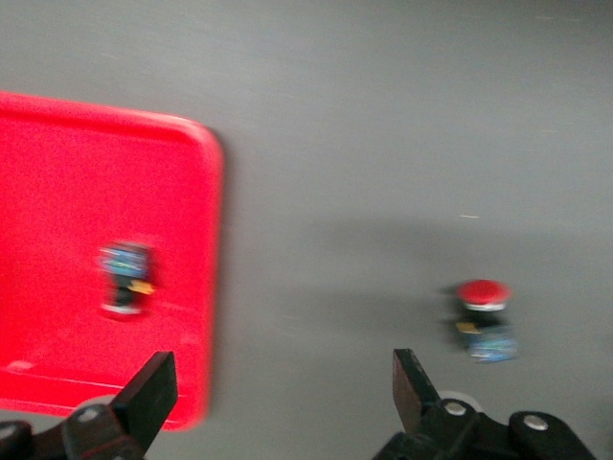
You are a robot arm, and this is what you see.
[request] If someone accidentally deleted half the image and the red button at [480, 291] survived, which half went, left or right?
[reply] left
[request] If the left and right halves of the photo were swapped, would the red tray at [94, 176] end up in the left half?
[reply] no
